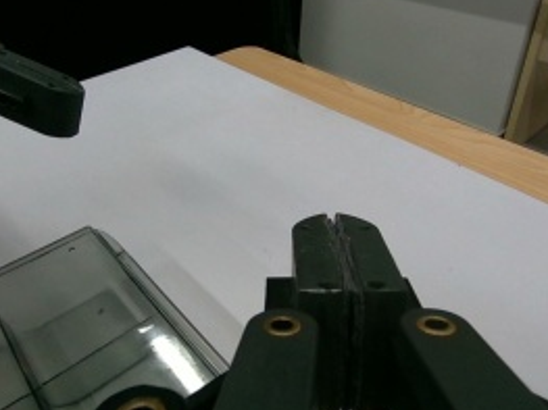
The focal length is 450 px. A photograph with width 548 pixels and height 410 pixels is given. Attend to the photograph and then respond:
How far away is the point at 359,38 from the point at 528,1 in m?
0.55

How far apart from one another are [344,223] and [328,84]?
0.47m

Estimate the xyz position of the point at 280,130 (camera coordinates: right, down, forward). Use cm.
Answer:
(0.6, -6.9, 42.1)

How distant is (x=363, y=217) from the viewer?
0.32 metres

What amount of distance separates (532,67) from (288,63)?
97.3 cm

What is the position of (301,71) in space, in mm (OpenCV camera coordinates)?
(35, -168, 576)

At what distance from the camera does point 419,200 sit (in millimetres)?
324

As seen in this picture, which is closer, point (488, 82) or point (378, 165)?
point (378, 165)

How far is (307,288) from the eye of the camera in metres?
0.08

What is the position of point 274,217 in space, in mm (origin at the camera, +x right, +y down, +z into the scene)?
(0, 9, 322)

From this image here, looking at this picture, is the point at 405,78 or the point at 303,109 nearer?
the point at 303,109

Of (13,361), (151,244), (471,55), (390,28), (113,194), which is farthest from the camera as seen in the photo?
(390,28)

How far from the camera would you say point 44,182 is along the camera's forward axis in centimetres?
37.9

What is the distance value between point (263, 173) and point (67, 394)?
0.21 metres

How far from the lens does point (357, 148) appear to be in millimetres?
386

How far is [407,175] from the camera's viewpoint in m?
0.35

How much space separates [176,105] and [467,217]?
312 millimetres

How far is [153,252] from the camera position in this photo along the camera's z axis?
30.1cm

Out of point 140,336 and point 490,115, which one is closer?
point 140,336

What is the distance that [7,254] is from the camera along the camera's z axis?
31.1cm

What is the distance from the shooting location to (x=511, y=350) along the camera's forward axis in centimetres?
22.3

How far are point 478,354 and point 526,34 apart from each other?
4.629ft

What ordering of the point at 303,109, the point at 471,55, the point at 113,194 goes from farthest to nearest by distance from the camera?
the point at 471,55 > the point at 303,109 > the point at 113,194
